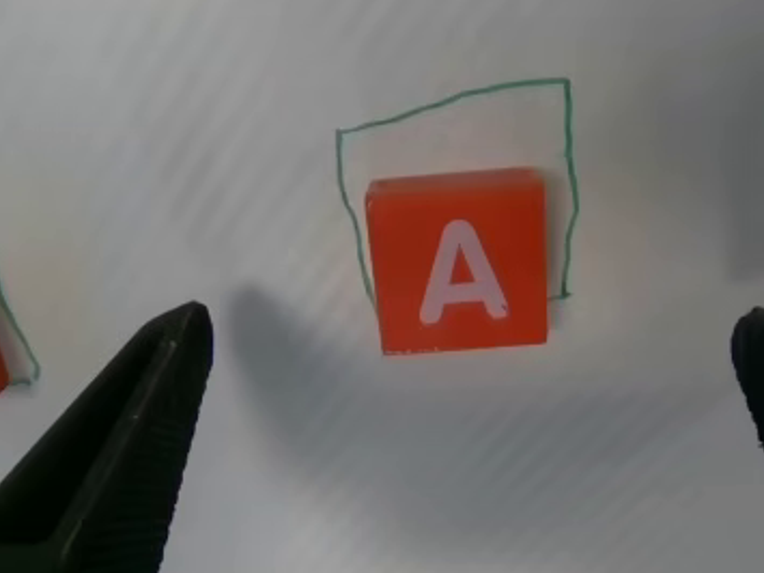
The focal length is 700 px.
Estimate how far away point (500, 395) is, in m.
0.144
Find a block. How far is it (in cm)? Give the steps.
Pixel: (461, 259)
Edge pixels: (374, 268), (545, 254)
Apparent size = sqrt((545 - 374)^2 + (268 - 254)^2) = 172 px
Physical size: about 2.9 cm
Depth = focal length * physical size / apparent size = 700 * 2.9 / 172 = 11.8 cm
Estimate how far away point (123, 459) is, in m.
0.088
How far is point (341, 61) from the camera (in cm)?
12.0
